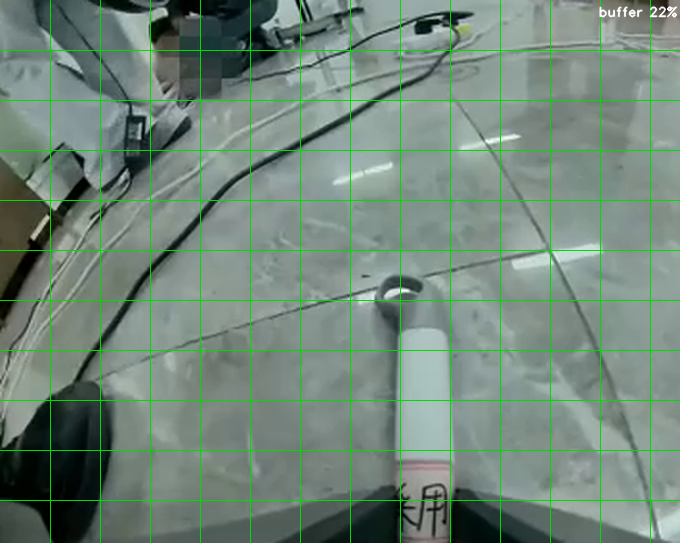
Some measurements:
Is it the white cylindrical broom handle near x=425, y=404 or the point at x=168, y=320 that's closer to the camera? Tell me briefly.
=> The white cylindrical broom handle near x=425, y=404 is in front.
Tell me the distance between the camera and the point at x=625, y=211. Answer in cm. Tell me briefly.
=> Its depth is about 12.8 centimetres.
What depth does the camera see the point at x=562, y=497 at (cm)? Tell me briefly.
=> About 6.2 centimetres from the camera.
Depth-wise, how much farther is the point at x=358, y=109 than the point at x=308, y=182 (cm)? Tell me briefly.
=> 7.9 centimetres farther.
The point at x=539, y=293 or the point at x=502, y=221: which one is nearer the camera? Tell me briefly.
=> The nearer one is the point at x=539, y=293.
